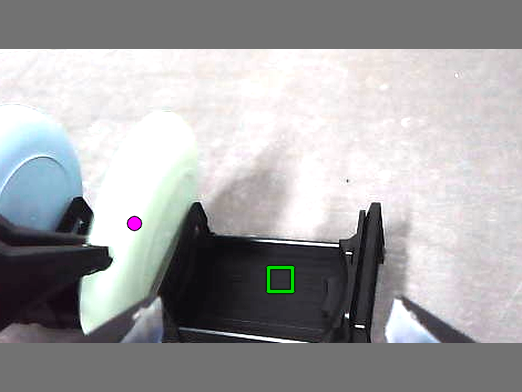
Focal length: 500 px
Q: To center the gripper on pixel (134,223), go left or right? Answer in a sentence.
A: That's left.
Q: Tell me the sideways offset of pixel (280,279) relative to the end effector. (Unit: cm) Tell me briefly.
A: 0.3 cm right, more or less.
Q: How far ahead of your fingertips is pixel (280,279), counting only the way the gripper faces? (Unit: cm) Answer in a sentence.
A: It's 30.7 cm.
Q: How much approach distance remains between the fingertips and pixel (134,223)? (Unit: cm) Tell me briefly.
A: Roughly 18.8 cm ahead of the tips.
